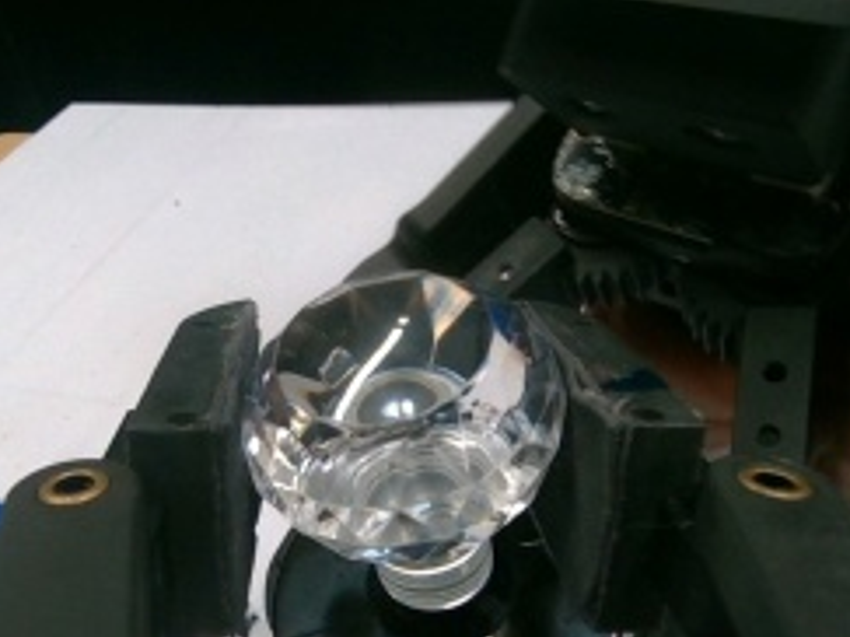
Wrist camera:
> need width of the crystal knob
3.5 centimetres
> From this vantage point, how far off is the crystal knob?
8.7 centimetres
